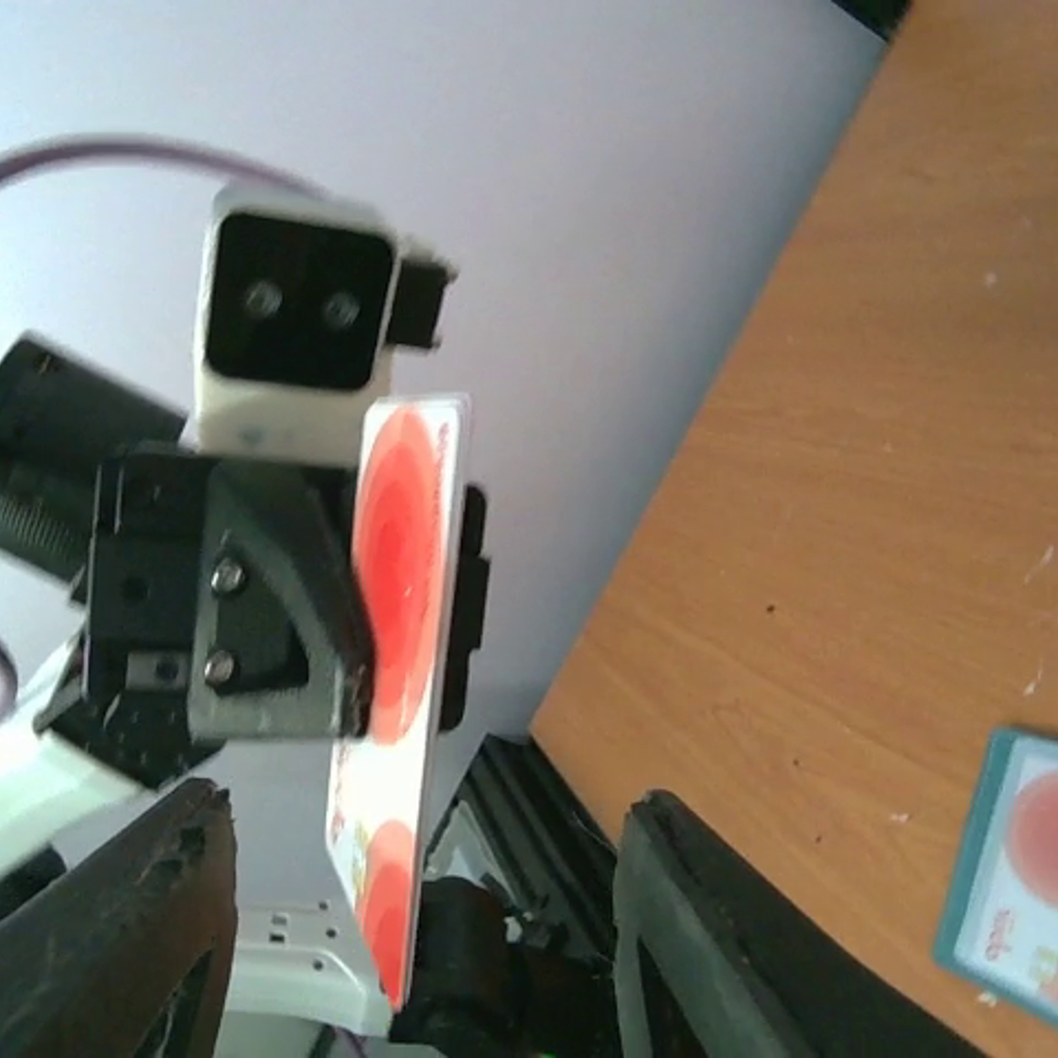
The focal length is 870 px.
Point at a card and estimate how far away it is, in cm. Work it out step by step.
Location: (411, 494)
Edge pixels: (363, 938), (420, 399)
Size in the image = sqrt((420 - 363)^2 + (938 - 399)^2) = 542 px
Real size: about 8.6 cm
Distance = focal length * real size / size in the image = 870 * 8.6 / 542 = 13.8 cm
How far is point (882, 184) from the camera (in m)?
0.611
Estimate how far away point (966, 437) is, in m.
0.458
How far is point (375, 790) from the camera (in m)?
0.136
